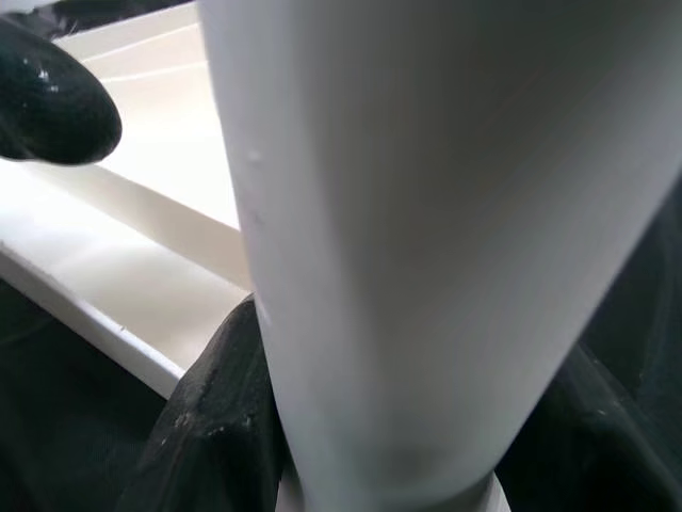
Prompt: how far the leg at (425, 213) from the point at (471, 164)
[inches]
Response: About 0.3 inches.

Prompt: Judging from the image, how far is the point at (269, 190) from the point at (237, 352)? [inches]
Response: About 1.0 inches.

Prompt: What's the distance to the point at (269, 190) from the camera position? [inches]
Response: About 2.3 inches.

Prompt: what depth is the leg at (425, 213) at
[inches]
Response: About 2.0 inches.

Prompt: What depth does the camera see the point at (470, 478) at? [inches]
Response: About 2.4 inches.

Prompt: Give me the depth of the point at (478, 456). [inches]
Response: About 2.4 inches.

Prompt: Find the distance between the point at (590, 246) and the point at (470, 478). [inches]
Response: About 1.4 inches.

